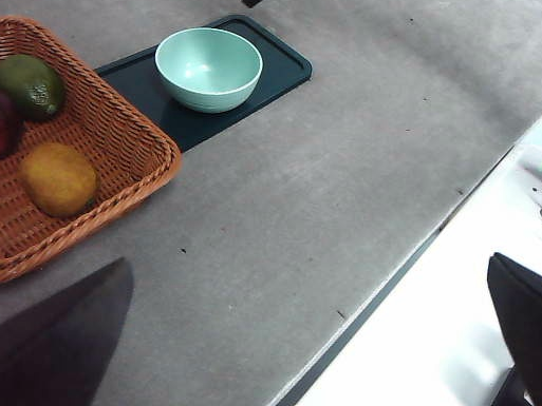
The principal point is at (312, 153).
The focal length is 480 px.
With axes x right, y down, z forward, give the vector in cm that goes from the camera to the golden fruit.
Answer:
(-22.0, 2.2, 42.0)
